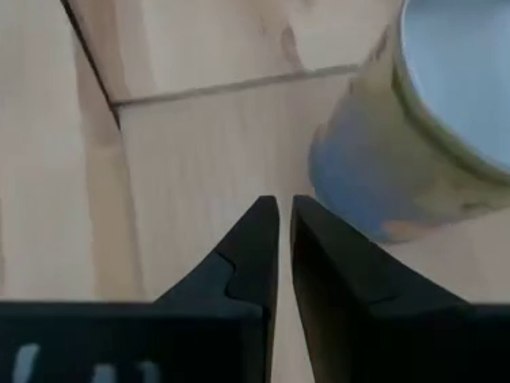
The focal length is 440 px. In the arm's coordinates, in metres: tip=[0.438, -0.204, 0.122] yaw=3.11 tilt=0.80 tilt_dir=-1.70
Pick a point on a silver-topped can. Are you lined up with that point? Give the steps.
Silver-topped can: pixel (505, 105)
Spot straight below the gripper: (240, 282)
Gap right in the picture ≈ 0.050 m
Gap up in the picture ≈ 0.023 m
Picture right, in the arm's axes = (cos(yaw), sin(yaw)) = (cos(3.11), sin(3.11)) = (-1.000, 0.032)
Picture up, in the arm's axes = (-sin(yaw), cos(yaw)) = (-0.032, -1.000)
Move = gap right × picture right + gap up × picture up = 0.050 × (-1.000, 0.032) + 0.023 × (-0.032, -1.000) = (-0.051, -0.021) m
Goal = tip + move = (0.438, -0.204) + (-0.051, -0.021) = (0.387, -0.225) m
Distance to move = √((-0.051)² + (-0.021)²) = 0.055 m
Lined up (within 0.02 m)? 0.055 ≥ 0.02, so no
